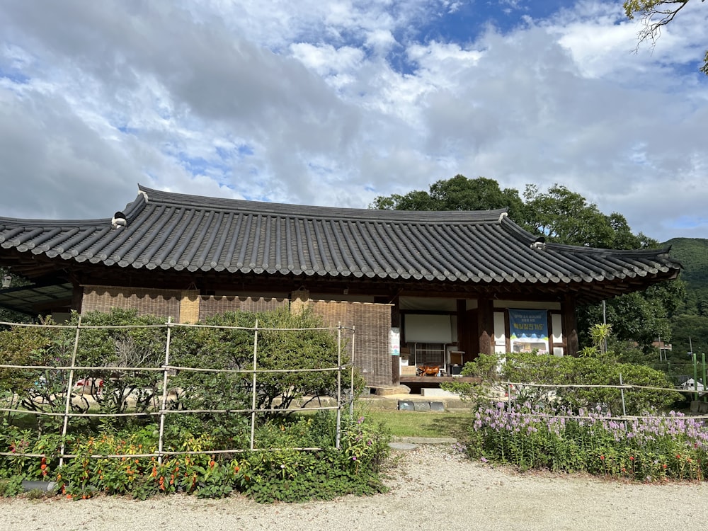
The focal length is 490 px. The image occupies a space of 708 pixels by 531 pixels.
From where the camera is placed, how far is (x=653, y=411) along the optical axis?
265 inches

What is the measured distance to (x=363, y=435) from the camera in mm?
5352

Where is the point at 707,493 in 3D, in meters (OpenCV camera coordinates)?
(3.84, 2.47, 5.36)

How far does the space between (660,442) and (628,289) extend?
6661mm

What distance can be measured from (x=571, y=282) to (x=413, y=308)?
14.8ft

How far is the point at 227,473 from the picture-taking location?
492 centimetres

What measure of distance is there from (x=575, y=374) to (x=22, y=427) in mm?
7513

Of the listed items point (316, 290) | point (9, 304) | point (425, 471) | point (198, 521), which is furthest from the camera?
point (9, 304)

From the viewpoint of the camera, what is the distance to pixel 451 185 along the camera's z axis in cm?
2866

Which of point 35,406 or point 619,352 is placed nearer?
point 35,406

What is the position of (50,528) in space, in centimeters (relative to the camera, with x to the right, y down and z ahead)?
(-250, 216, 406)

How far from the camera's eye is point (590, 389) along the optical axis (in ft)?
22.2

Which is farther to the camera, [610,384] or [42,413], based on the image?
[610,384]

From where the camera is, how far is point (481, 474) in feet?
19.4

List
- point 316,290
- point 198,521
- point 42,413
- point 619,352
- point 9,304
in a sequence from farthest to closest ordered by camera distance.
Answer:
point 619,352, point 9,304, point 316,290, point 42,413, point 198,521

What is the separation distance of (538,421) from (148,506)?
4.57 metres

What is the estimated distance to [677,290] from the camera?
2533 centimetres

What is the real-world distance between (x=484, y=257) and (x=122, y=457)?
377 inches

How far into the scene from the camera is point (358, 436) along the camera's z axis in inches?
210

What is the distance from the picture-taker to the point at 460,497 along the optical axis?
200 inches

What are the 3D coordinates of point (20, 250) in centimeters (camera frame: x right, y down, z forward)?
(-607, -26, 899)

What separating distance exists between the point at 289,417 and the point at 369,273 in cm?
443

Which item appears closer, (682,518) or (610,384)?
(682,518)
